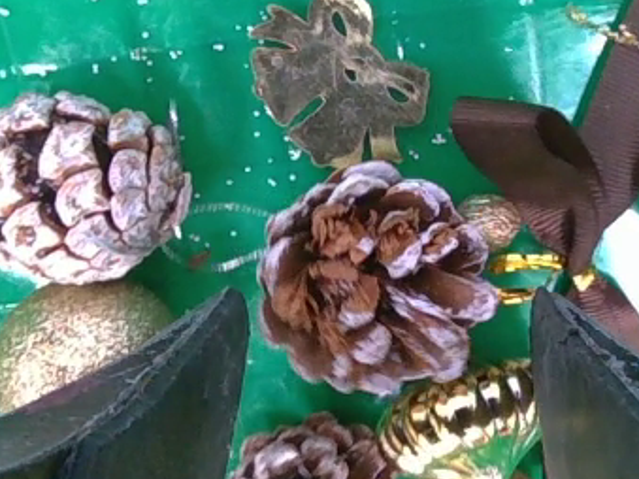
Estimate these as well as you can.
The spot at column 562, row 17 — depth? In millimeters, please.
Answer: The depth is 143 mm.
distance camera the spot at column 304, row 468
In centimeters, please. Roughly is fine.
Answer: Somewhere near 16 cm.
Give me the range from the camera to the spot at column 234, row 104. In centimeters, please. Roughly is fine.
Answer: 16 cm from the camera.
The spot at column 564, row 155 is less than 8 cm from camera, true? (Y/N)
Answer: N.
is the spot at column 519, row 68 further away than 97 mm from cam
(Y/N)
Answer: Y.
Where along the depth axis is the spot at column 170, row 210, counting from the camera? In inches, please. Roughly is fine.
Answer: Close to 6 in.
